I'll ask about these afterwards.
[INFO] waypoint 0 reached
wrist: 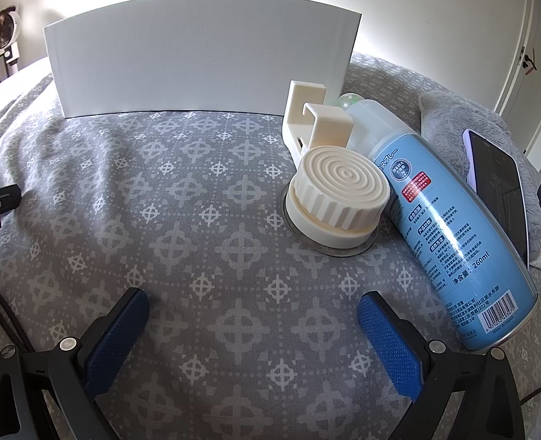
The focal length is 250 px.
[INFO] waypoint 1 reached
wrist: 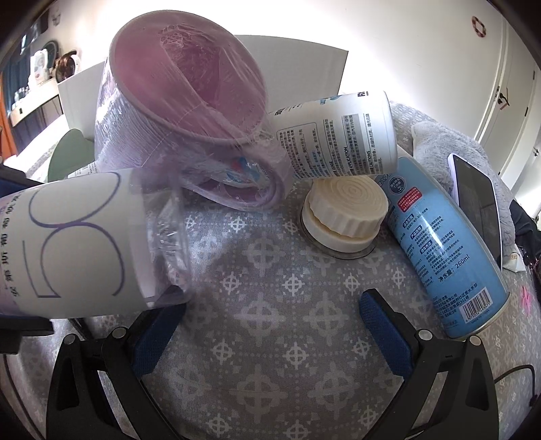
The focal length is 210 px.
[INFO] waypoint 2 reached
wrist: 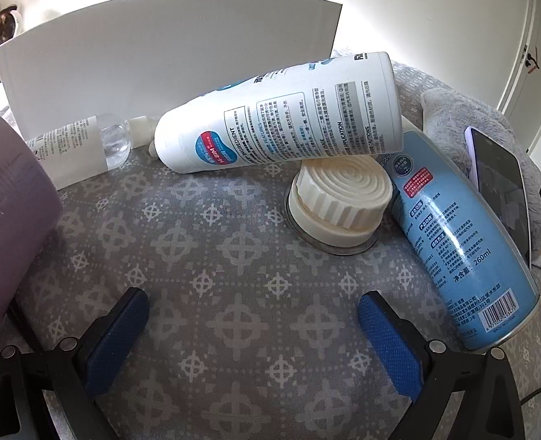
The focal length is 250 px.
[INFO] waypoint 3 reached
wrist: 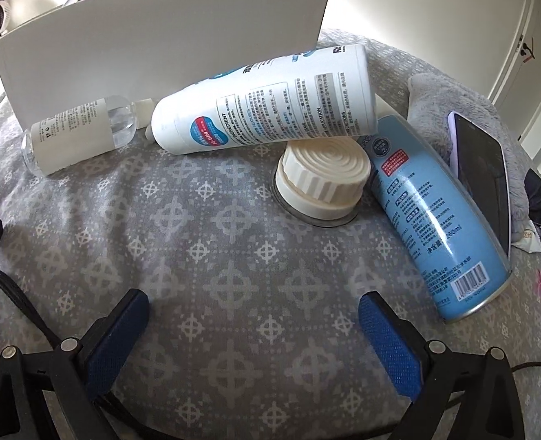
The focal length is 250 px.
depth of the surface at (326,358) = 112 millimetres
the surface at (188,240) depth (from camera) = 136 millimetres
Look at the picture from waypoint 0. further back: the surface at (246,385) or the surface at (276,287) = The surface at (276,287)
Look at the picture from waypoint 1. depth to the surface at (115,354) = 50 millimetres
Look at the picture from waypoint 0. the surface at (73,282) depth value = 85 millimetres
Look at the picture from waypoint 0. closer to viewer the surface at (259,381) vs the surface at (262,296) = The surface at (259,381)
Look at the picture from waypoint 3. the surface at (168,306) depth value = 115 millimetres
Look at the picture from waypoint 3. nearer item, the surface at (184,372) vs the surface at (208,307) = The surface at (184,372)
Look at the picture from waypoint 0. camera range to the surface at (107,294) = 87 millimetres
